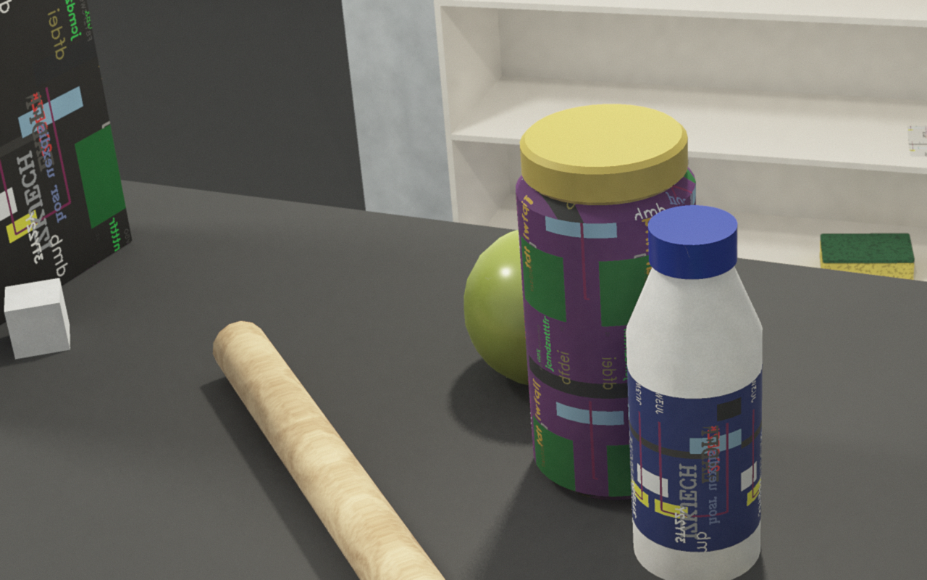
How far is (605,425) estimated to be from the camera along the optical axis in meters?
0.64

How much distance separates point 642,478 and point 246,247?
0.34m

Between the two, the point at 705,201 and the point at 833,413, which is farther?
the point at 705,201

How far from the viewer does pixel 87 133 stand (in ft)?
2.81

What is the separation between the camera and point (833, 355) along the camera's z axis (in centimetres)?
74.5

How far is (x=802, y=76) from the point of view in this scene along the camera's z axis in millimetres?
2060

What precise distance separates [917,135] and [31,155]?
1330 millimetres

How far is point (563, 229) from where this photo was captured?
60.5 centimetres

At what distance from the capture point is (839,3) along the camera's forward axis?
6.049 ft

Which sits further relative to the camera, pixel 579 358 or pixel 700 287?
pixel 579 358

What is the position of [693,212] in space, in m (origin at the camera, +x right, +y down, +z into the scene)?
(0.079, -0.026, 0.578)

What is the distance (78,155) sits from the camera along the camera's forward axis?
0.85 metres

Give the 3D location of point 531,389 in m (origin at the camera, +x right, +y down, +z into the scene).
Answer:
(0.027, 0.039, 0.662)

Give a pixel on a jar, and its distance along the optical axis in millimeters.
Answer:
(589, 277), 610 millimeters

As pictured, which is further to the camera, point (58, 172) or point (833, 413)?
point (58, 172)

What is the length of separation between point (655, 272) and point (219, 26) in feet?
10.01

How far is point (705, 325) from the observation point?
56.7cm

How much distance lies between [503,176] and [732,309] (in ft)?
5.52
